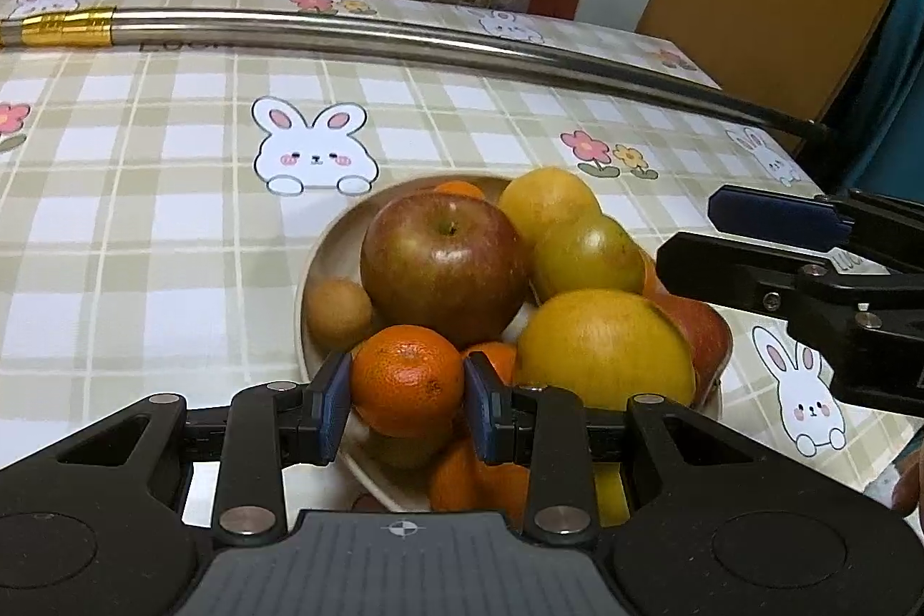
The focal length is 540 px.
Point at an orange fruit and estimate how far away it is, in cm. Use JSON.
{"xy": [405, 373], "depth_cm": 14.2}
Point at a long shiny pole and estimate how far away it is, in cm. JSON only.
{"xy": [385, 40], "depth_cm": 39.5}
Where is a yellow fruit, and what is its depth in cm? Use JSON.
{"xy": [591, 250], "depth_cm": 19.2}
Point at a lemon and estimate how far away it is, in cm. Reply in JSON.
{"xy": [540, 199], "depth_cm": 23.7}
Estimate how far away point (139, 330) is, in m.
0.201
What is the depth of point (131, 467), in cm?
6.5
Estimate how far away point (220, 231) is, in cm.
25.0
